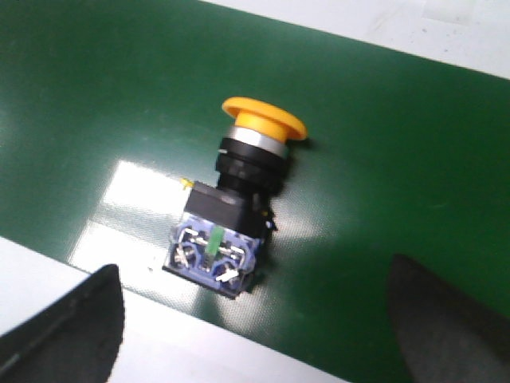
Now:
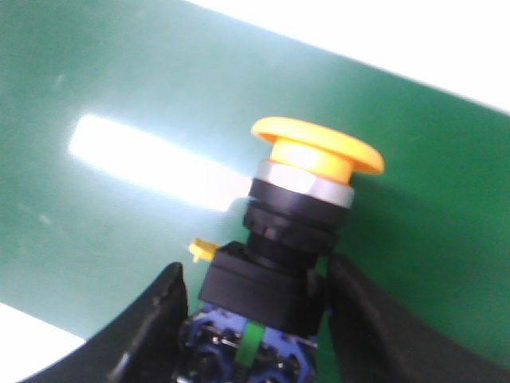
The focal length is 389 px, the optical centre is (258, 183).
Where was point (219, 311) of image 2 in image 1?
moved
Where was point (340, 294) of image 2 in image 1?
on the gripper
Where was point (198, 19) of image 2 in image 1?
[272, 19]
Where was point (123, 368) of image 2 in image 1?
on the gripper
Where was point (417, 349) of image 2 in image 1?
on the gripper
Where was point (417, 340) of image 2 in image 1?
on the gripper
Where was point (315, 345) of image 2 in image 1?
on the gripper
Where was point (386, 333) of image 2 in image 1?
on the gripper
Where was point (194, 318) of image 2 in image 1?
on the gripper
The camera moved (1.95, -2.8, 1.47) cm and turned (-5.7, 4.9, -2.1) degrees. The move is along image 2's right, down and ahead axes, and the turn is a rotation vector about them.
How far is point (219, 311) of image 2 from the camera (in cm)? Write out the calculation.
Same point in image 1: it moved, so can't triangulate
Depth by eye ≈ 10.2 cm
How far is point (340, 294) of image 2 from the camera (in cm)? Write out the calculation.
Same point in image 1: it moves with the camera, so can't triangulate
Depth by eye ≈ 9.1 cm
